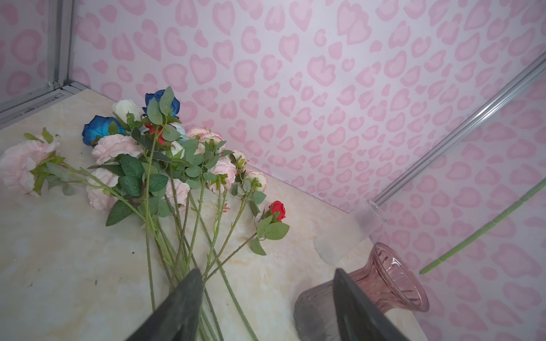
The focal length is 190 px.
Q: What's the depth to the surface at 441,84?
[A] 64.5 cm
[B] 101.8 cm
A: A
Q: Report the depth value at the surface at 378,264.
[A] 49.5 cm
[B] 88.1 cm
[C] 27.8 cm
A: C
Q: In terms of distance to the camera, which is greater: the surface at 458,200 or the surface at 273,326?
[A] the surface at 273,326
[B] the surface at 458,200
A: B
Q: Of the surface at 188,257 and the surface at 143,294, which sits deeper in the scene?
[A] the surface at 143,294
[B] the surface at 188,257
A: B
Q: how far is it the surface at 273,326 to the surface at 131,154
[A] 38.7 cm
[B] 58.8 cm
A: A
